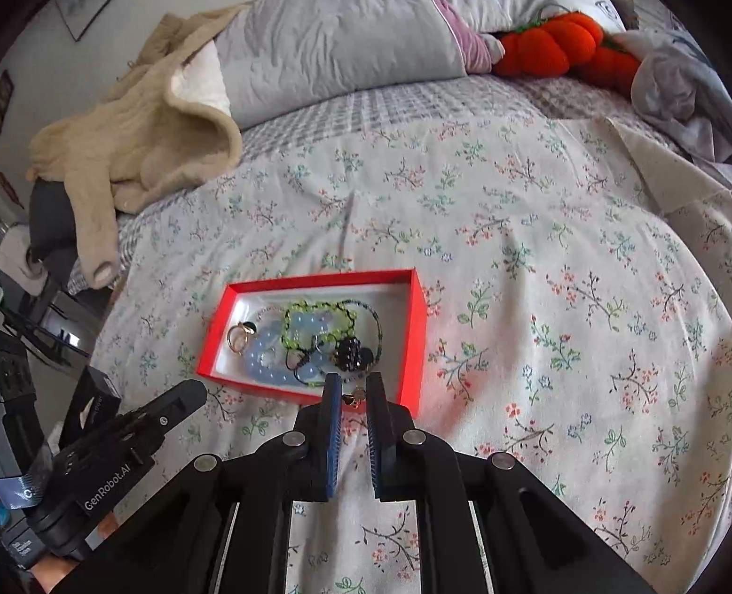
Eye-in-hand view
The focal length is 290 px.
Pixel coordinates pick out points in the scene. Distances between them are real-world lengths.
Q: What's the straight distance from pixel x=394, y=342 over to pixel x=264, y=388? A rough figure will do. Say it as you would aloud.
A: ten centimetres
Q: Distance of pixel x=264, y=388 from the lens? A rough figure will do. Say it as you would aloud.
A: nineteen centimetres
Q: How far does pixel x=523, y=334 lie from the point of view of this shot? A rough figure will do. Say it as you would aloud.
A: twenty centimetres
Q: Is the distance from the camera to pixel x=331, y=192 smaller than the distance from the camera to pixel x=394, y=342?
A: nope
